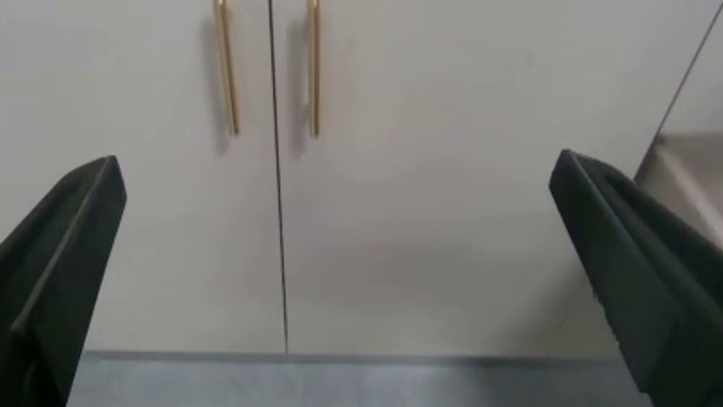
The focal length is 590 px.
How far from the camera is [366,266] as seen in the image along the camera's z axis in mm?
801

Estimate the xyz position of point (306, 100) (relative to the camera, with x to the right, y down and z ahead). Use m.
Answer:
(-0.059, -0.107, 0.594)

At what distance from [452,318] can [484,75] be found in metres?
0.437

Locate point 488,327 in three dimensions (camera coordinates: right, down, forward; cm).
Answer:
(19.4, 19.3, 92.2)

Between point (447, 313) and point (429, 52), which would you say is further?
point (447, 313)

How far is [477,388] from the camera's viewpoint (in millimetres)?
1053

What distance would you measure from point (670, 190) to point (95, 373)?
0.957 meters

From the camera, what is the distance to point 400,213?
72.9 cm

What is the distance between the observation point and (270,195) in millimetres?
691

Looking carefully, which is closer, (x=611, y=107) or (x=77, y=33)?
(x=77, y=33)

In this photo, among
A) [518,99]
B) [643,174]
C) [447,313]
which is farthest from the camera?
[447,313]

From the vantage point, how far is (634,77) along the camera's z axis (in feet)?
1.981

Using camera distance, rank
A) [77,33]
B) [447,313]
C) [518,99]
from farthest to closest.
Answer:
1. [447,313]
2. [518,99]
3. [77,33]

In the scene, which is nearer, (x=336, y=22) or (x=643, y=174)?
(x=336, y=22)

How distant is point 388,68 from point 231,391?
2.271 ft

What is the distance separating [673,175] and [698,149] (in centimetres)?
3.9

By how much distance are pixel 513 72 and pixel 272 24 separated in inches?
9.60

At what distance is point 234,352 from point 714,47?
2.524 feet

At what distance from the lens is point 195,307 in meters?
0.848

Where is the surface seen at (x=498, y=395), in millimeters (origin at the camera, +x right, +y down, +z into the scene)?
(240, 340, 1049)

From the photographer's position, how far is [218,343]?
0.922 meters

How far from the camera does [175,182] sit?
0.667m

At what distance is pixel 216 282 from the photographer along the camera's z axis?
31.84 inches
